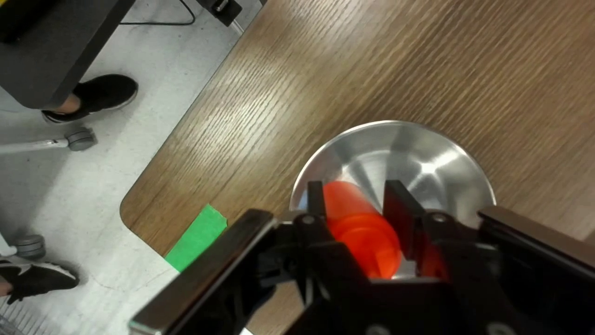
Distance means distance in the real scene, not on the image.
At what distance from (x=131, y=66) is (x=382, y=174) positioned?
987 mm

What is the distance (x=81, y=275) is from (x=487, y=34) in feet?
4.115

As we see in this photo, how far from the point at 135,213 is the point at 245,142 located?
4.30 inches

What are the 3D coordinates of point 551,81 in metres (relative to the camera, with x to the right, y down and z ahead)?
(0.176, -0.061, 0.237)

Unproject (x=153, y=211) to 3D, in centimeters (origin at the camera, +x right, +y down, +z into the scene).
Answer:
(-11.8, 3.5, 27.8)

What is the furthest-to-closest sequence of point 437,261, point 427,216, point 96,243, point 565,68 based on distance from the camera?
point 96,243 > point 565,68 > point 427,216 > point 437,261

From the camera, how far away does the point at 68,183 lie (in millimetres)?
1068

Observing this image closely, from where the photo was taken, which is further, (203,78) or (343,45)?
(203,78)

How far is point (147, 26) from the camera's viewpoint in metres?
0.991

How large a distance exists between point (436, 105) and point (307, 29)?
0.110m

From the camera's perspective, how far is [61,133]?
1.047 m

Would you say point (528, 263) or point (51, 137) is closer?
point (528, 263)

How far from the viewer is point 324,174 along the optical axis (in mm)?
251

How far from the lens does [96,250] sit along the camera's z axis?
3.509 feet

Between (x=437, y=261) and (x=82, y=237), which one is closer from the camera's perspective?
(x=437, y=261)

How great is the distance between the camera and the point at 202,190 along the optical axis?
0.272m

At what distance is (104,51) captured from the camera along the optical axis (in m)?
1.014

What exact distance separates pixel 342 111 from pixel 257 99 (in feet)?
0.213

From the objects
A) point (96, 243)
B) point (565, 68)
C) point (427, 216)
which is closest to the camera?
point (427, 216)

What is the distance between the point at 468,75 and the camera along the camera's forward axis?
243 millimetres

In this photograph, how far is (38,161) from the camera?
1074mm

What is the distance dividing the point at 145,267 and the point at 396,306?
1.116 m

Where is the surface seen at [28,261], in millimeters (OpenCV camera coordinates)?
(-833, 287, 1054)
